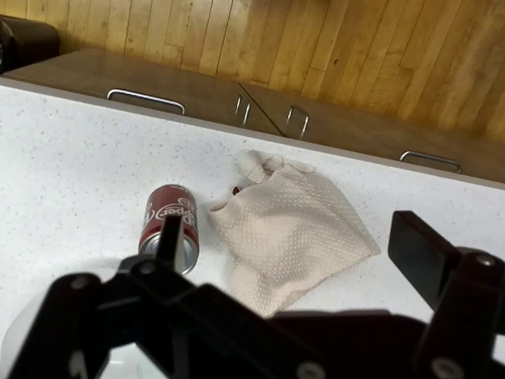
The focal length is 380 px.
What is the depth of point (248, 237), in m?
0.42
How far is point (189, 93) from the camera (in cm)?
78.0
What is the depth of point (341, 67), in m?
1.26
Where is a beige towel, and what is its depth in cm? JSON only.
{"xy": [292, 230], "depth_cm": 42.6}
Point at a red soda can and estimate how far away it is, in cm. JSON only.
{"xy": [170, 199], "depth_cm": 39.9}
